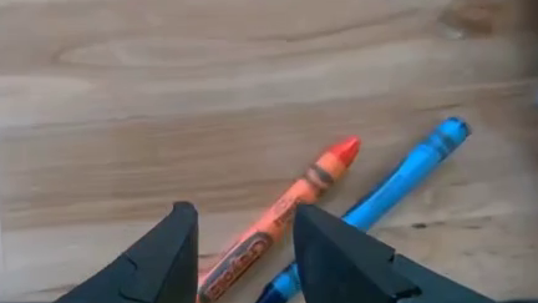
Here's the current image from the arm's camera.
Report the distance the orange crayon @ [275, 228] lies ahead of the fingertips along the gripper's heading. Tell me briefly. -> Around 14 millimetres forward.
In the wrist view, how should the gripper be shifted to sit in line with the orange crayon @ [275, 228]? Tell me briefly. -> Slide 9 millimetres to the right and 12 millimetres down.
